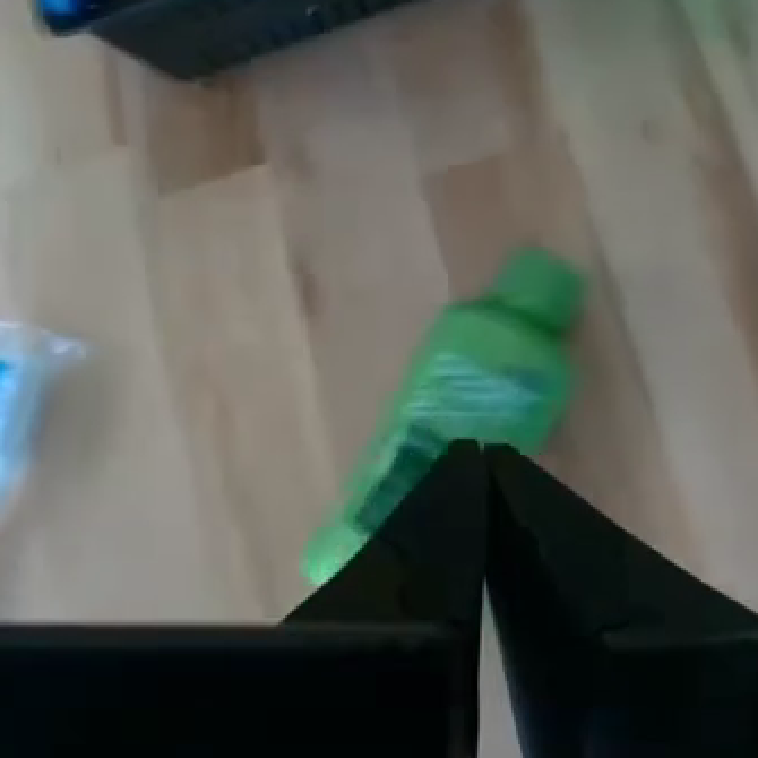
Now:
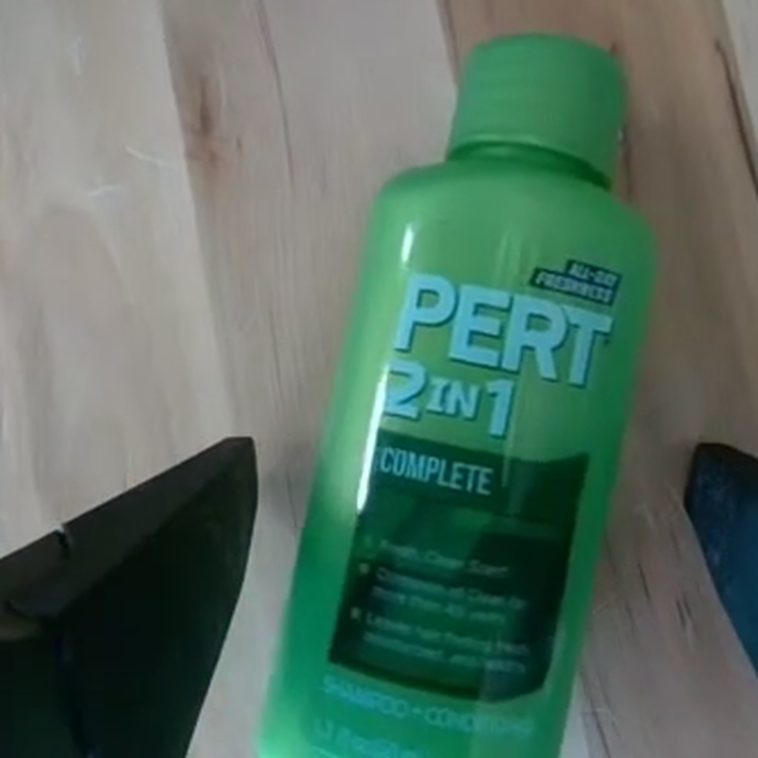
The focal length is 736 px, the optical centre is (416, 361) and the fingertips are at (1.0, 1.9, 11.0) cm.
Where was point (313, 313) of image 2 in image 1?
[374, 395]
